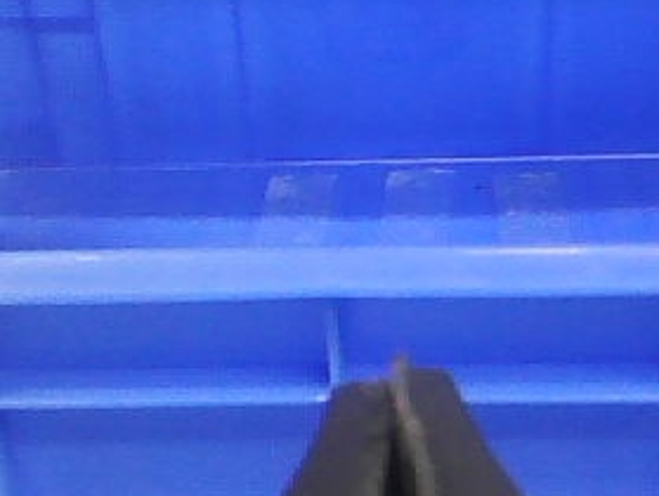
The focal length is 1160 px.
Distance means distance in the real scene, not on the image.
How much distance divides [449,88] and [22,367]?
33.5 cm

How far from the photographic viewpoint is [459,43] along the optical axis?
51.2cm

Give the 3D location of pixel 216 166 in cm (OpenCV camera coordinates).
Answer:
(-5.4, -3.9, 55.5)

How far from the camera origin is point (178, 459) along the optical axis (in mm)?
235

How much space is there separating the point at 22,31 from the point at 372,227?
181 mm

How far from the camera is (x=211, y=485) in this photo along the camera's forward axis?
23.8cm

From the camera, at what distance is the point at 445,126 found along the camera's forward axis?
0.54 m

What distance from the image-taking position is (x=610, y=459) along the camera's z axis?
0.23 meters

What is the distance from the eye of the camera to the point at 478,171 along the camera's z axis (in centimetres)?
53.9

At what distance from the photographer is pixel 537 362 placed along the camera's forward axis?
0.715ft

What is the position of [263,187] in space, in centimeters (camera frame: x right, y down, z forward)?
(-3.1, -2.8, 54.1)

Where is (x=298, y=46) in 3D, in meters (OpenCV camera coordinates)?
(-0.014, -0.091, 0.518)

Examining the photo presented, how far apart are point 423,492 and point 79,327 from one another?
137 millimetres

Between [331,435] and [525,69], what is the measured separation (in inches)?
17.17

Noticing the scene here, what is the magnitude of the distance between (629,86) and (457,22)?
3.34 inches

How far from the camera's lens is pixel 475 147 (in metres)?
0.54

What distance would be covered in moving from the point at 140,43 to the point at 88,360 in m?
0.32

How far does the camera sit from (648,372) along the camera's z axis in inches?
8.51
